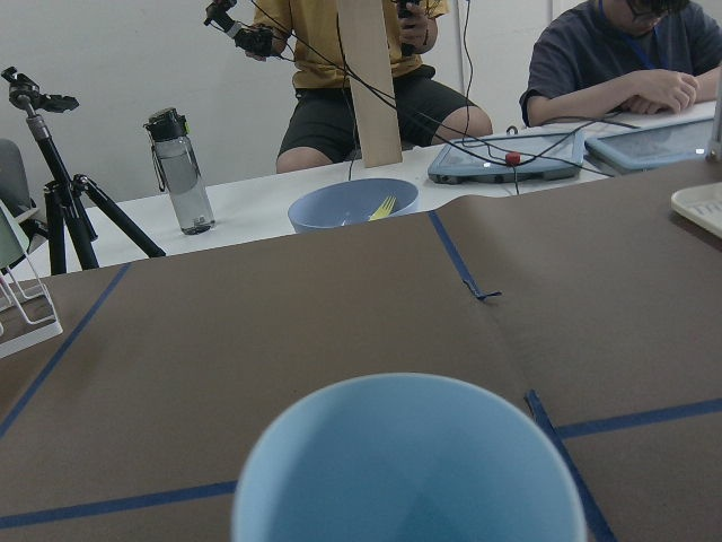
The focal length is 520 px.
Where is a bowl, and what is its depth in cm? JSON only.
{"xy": [342, 203], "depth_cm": 84.5}
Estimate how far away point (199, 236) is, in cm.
101.0
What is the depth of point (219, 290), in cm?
57.2
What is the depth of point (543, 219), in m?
0.597
